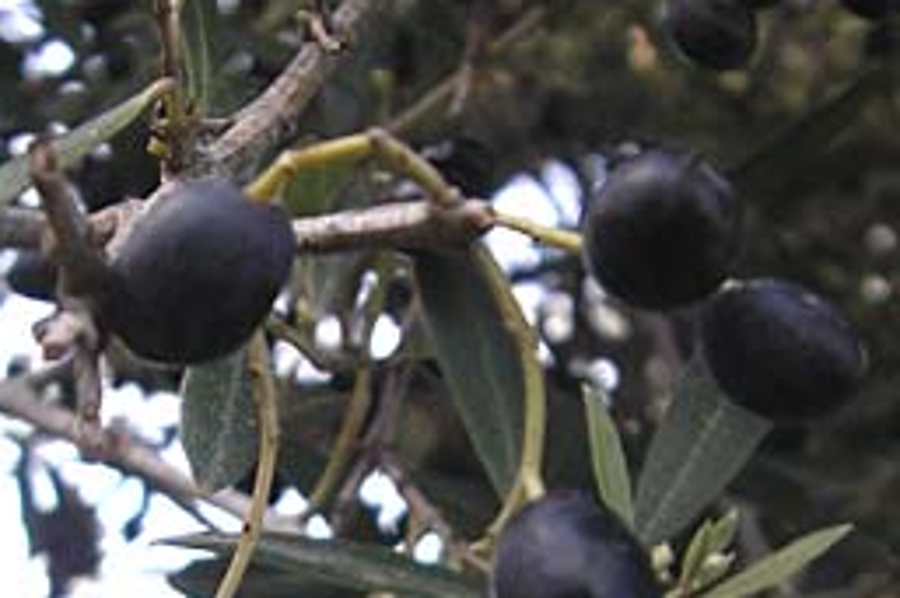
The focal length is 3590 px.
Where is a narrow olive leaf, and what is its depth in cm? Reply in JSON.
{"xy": [348, 568], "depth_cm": 37.2}
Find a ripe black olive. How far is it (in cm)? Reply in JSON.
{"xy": [197, 274], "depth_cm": 28.7}
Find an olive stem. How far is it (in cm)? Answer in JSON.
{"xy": [257, 494], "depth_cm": 34.0}
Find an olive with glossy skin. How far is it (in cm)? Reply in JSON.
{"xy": [576, 596], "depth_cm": 29.7}
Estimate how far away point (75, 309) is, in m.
0.28
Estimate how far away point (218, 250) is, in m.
0.29
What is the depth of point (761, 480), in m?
0.55
